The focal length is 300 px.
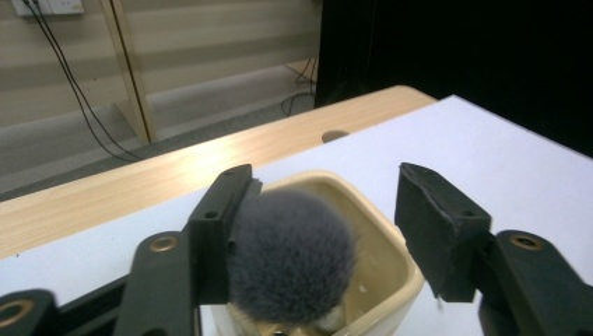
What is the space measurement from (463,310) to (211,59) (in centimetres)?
139.2

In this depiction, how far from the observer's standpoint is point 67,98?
1090mm

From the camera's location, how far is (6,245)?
0.852 feet

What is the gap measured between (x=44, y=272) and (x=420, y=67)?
117.5 centimetres

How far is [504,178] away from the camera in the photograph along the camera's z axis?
1.163 feet

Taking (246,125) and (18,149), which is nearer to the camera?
(18,149)

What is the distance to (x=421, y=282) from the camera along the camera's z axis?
0.400ft

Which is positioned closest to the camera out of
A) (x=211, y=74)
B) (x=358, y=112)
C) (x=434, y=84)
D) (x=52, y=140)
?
(x=358, y=112)

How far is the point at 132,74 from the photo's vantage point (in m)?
1.196

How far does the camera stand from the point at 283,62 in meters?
1.640

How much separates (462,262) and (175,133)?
62.63 inches

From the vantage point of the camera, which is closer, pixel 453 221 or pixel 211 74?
pixel 453 221

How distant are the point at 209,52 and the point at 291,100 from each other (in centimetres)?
65.9

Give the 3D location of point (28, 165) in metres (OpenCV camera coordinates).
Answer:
(-1.031, -0.009, 1.156)

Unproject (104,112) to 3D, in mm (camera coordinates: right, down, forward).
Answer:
(-804, -232, 1257)

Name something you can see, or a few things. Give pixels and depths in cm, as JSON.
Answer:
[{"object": "cup", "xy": [392, 279], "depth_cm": 14.5}]

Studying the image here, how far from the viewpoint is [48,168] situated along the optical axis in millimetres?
1196

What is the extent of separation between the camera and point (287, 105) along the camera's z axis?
184.0 cm
